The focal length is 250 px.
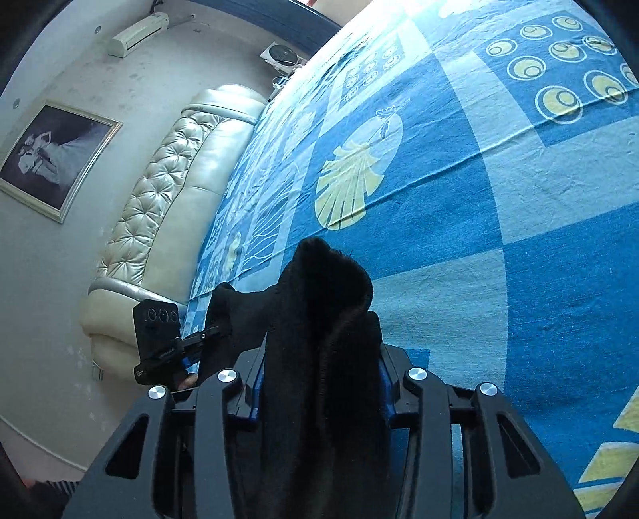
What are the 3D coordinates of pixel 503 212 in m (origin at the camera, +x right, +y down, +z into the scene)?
(0.089, -0.027, 0.094)

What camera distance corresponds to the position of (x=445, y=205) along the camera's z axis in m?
0.13

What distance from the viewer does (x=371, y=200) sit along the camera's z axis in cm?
18.6

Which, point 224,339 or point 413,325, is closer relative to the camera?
point 413,325

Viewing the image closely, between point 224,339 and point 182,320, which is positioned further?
point 182,320

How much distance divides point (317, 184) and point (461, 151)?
18.3 centimetres

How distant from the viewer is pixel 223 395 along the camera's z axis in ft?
0.22

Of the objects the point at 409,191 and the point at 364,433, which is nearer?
the point at 364,433

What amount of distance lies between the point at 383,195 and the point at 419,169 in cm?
3.5

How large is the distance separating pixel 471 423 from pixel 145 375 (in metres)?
0.37

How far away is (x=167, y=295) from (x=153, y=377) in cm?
86.2

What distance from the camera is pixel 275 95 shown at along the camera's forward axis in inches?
58.83

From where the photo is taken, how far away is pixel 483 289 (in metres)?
0.10

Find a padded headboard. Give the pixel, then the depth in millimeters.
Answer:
(159, 191), 1074 millimeters

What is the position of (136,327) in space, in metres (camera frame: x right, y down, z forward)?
(-0.270, 0.088, 0.271)

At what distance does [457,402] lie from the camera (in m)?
0.06

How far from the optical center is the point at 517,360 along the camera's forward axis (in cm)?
7.0

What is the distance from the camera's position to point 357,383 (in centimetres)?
8.8
